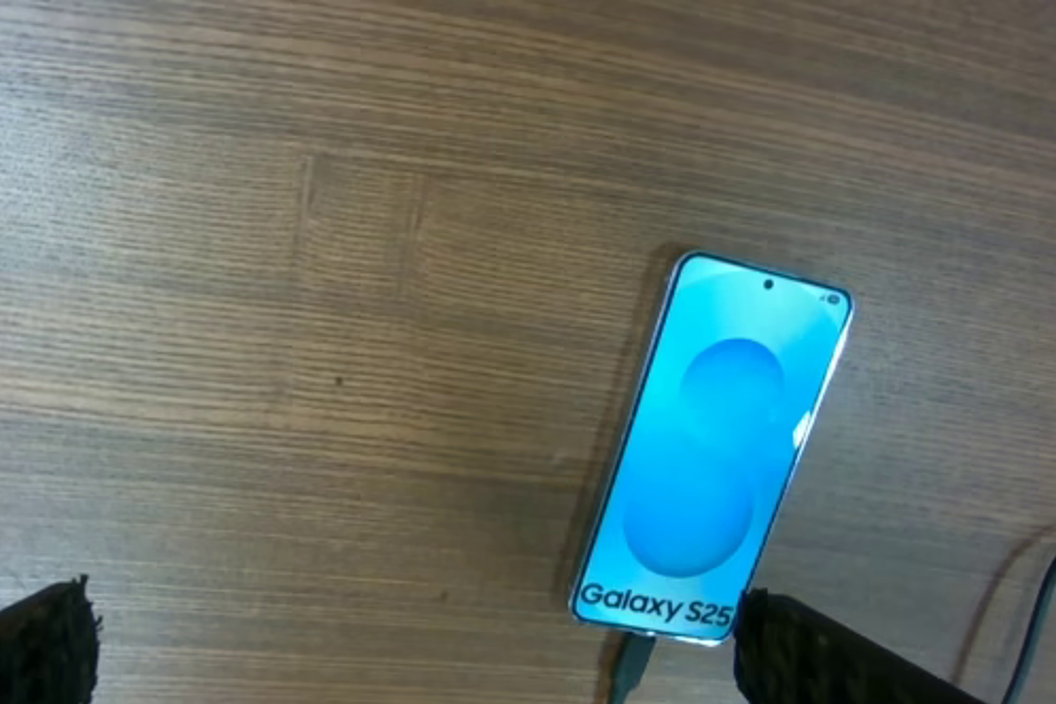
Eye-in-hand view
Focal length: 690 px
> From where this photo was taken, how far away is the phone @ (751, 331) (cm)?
Roughly 24.4 cm.
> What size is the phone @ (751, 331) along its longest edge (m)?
About 0.144 m, I think.
